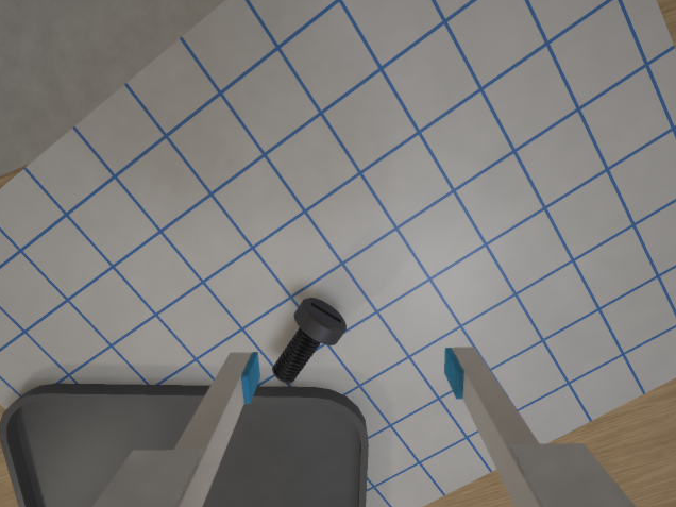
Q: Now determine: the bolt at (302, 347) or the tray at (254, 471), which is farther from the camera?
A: The tray is deeper.
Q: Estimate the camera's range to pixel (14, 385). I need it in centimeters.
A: Its depth is about 30.3 cm.
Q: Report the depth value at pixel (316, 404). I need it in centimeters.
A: About 30.5 cm from the camera.
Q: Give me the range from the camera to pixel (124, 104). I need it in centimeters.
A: About 24.5 cm from the camera.
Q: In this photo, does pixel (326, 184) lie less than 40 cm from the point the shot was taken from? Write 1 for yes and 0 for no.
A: 1
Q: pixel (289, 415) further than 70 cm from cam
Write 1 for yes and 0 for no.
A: 0
